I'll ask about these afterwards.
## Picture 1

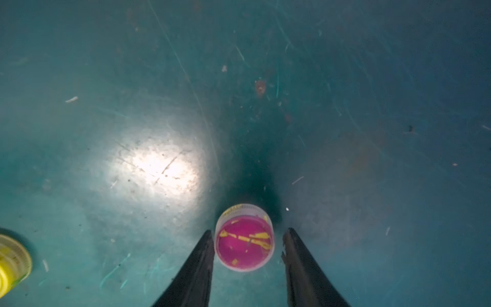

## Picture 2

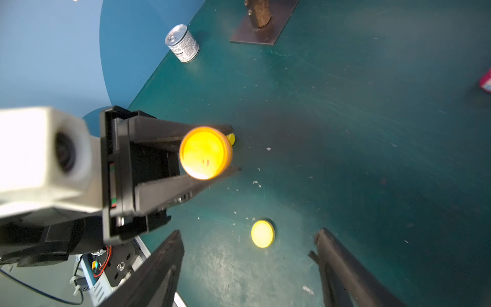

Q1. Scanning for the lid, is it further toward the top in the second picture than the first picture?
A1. yes

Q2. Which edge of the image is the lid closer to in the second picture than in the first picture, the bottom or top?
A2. top

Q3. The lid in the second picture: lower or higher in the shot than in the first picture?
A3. higher

